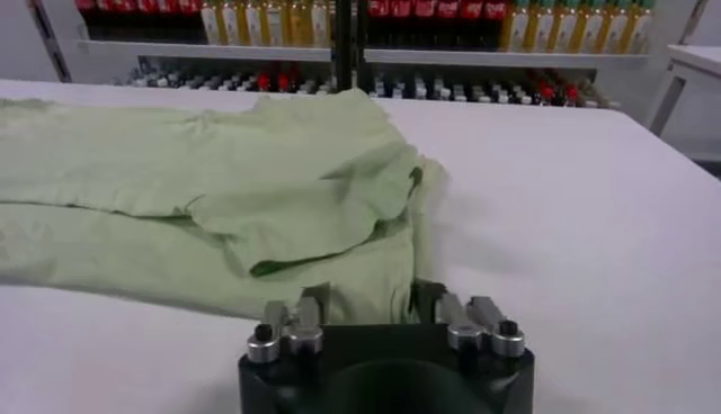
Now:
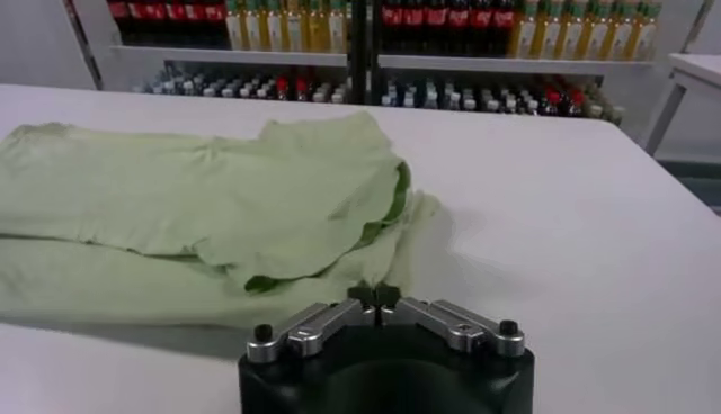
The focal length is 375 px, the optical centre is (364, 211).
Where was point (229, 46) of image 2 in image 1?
[205, 41]
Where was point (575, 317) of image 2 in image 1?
[620, 348]
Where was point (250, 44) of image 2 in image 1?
[228, 38]
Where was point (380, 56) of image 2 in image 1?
[366, 51]
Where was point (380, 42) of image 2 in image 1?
[365, 36]
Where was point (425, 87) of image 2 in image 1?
[413, 83]
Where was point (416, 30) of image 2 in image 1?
[403, 23]
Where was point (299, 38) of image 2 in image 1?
[279, 32]
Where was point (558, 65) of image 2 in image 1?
[551, 59]
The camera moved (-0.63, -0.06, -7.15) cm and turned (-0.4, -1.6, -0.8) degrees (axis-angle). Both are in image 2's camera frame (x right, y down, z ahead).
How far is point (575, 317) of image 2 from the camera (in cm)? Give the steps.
In image 1: (620, 348)
Lens distortion: small
Corrected for the turn = (620, 348) rotated by (0.4, 1.6, 0.8) degrees = (633, 351)
Disparity in x = 633 − 575 = 58 px
Pixels from centre = 633 − 364 = 269 px
Depth = (focal length × move right − pixels from centre × move ahead) / disparity = (375 × (-0.63) − 269 × (-7.15)) / 58 = (-236.25 − (-1923.35)) / 58 = 1687.1 / 58 = 29.1 cm
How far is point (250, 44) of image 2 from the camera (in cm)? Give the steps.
In image 1: (228, 38)
Lens distortion: small
Corrected for the turn = (228, 38) rotated by (0.4, 1.6, 0.8) degrees = (242, 35)
Disparity in y = 35 − 44 = -9 px, too small to triangulate
Depth ≈ 131.6 cm
